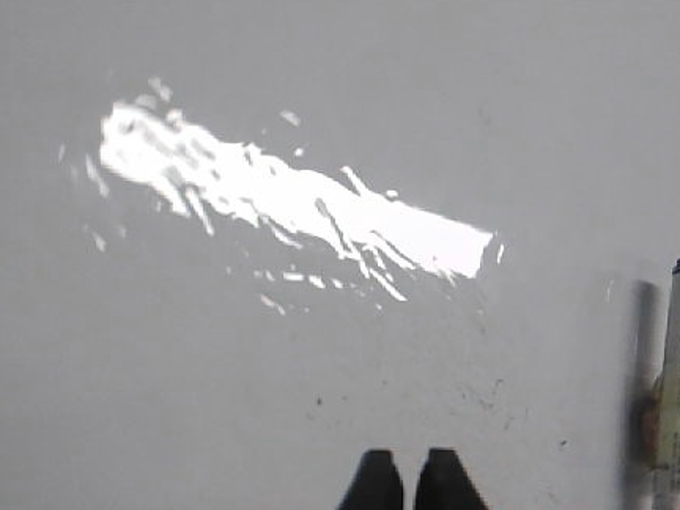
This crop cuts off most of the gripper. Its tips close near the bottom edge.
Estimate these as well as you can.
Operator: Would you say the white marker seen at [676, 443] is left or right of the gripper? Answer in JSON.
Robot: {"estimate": "right"}
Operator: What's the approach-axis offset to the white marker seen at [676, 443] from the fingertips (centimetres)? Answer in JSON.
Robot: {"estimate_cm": 17.0}
